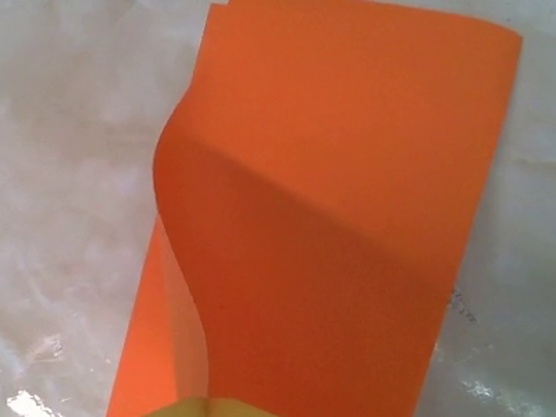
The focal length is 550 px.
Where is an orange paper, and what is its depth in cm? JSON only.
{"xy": [323, 157], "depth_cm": 16.7}
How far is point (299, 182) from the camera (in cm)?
16.8
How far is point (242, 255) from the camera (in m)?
0.170
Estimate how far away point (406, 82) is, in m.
0.165
